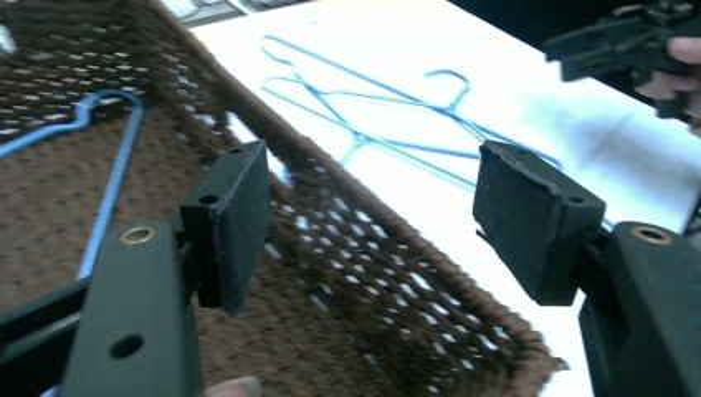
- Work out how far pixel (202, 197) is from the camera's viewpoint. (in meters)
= 0.079
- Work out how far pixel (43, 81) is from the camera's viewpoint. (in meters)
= 0.288
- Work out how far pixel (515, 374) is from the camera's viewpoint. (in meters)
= 0.124
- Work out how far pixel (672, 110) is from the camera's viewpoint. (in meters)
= 0.370
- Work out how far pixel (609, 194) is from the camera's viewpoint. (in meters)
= 0.372
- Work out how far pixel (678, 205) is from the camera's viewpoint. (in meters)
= 0.376
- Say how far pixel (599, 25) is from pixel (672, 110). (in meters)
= 0.116
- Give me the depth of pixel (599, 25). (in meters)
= 0.375
